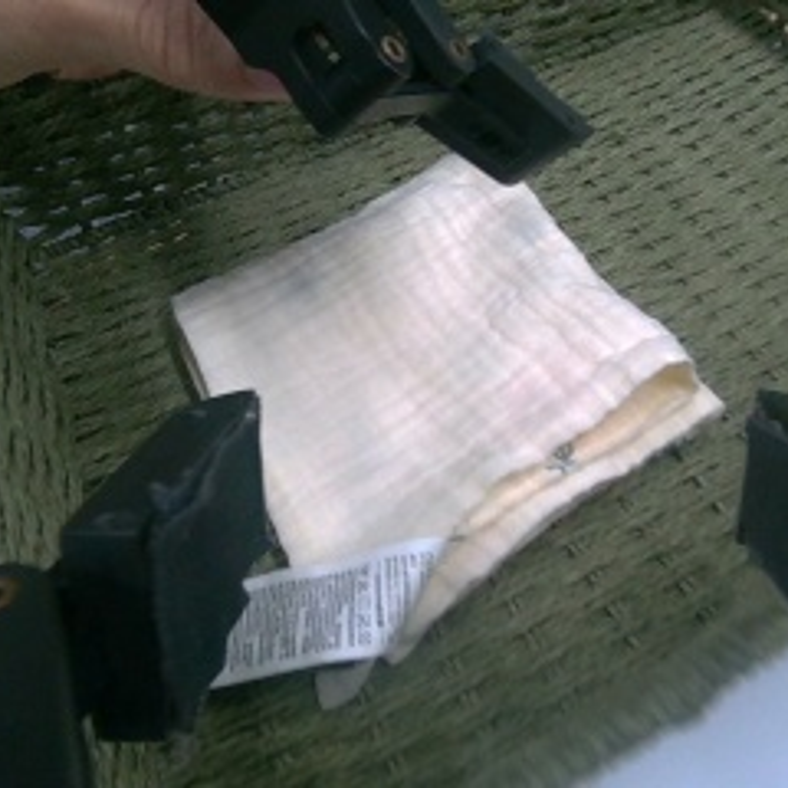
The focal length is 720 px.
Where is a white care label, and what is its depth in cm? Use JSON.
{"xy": [329, 622], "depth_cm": 20.6}
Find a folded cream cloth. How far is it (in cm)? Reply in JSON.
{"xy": [438, 349], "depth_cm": 24.1}
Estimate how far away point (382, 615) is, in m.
0.204
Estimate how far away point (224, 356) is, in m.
0.245
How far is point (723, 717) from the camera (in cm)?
20.8
